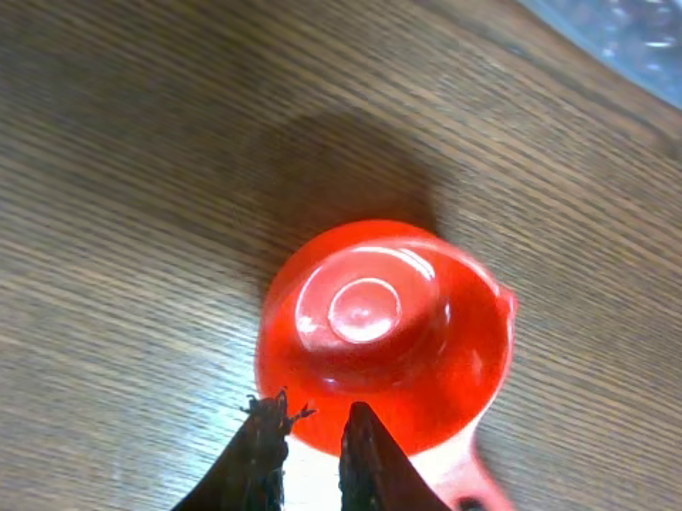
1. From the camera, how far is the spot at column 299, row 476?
5.5 inches.
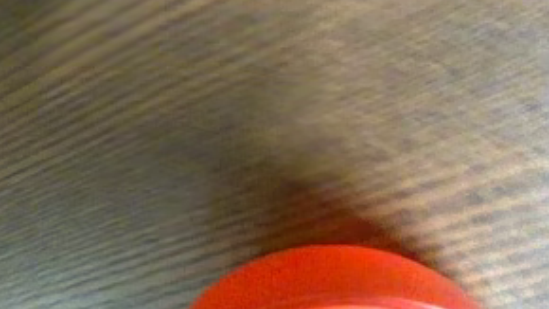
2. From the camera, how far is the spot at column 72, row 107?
4.3 inches.
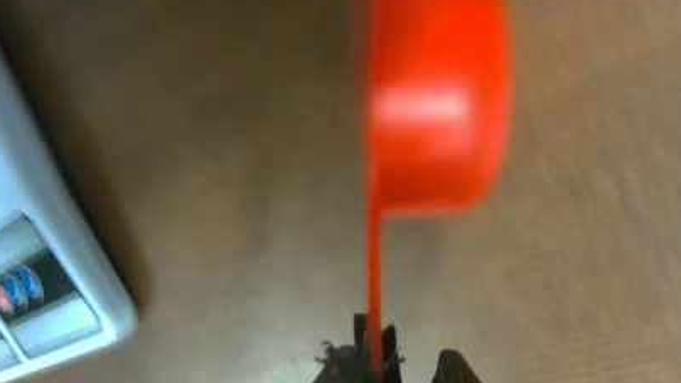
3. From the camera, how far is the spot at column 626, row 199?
5.2 inches.
